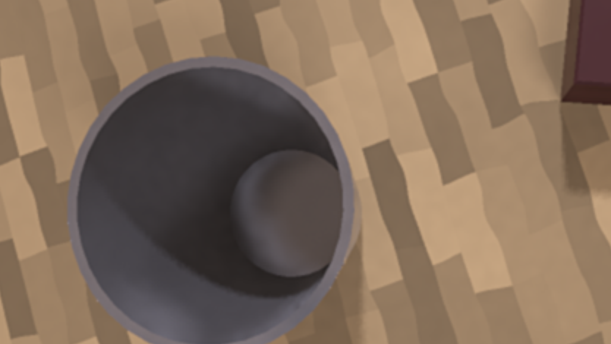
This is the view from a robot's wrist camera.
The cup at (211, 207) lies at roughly 314 mm from the camera.
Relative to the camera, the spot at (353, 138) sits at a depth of 328 mm.
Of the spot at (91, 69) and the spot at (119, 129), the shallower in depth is the spot at (119, 129).
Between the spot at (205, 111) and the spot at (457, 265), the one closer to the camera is the spot at (205, 111).
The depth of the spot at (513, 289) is 311 mm.
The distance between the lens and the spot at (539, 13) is 316 mm.
